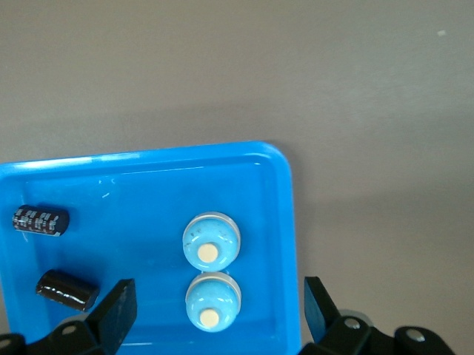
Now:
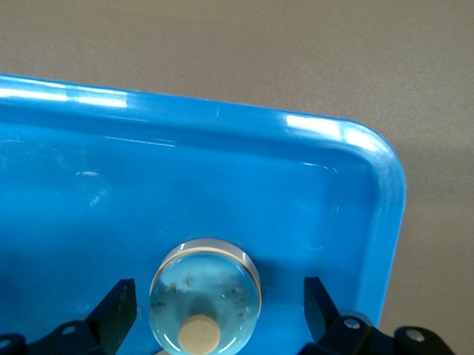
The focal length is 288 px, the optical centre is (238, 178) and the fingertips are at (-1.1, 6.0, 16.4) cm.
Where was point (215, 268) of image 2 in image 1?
[211, 223]
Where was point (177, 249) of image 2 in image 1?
[192, 220]
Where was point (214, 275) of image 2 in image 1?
[211, 226]
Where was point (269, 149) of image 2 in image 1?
[225, 161]
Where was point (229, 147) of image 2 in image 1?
[205, 163]
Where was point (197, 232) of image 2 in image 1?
[201, 209]
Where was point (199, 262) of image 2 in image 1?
[203, 222]
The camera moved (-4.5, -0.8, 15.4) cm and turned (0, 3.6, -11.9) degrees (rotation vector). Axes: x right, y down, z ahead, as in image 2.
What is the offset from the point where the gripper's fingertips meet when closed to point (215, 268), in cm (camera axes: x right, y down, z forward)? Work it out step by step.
Match in image 1: (211, 223)
Lens distortion: small
Without the rotation = (211, 223) rotated by (0, -3.6, 11.9) degrees = (184, 215)
Disparity in y = 215 − 268 = -53 px
Pixels from centre = 215 − 178 = 37 px
Depth = (focal length × move down − pixels from centre × move ahead) ÷ disparity = (288 × (-0.8) − 37 × 15.4) ÷ (-53) = (-230.4 − 569.8) ÷ (-53) = -800.2 ÷ (-53) = 15.1 cm
Right of the camera = (x − centre x) × depth ÷ focal length = (215 − 238) × 15.1 ÷ 288 = -1.2 cm
Down from the camera = (y − centre y) × depth ÷ focal length = (268 − 178) × 15.1 ÷ 288 = 4.7 cm
Offset = (right, down, depth) − fingertips = (-1.2, 4.7, 15.1) − (-1.1, 6.0, 16.4) = (-0.1, -1.3, -1.3) cm
If I closed now, would that point be between the fingertips? maybe
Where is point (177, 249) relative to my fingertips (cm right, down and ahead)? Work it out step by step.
Match in image 1: (192, 220)
Lens distortion: small
Without the rotation = (192, 220) rotated by (0, -3.6, 11.9) degrees = (166, 208)
Disparity in y = 208 − 249 = -41 px
Pixels from centre = 208 − 178 = 30 px
Depth = (focal length × move down − pixels from centre × move ahead) ÷ disparity = (288 × (-0.8) − 30 × 15.4) ÷ (-41) = (-230.4 − 462) ÷ (-41) = -692.4 ÷ (-41) = 16.9 cm
Right of the camera = (x − centre x) × depth ÷ focal length = (177 − 238) × 16.9 ÷ 288 = -3.6 cm
Down from the camera = (y − centre y) × depth ÷ focal length = (249 − 178) × 16.9 ÷ 288 = 4.2 cm
Offset = (right, down, depth) − fingertips = (-3.6, 4.2, 16.9) − (-1.1, 6.0, 16.4) = (-2.5, -1.8, 0.5) cm
If I closed now, would that point be between the fingertips? maybe
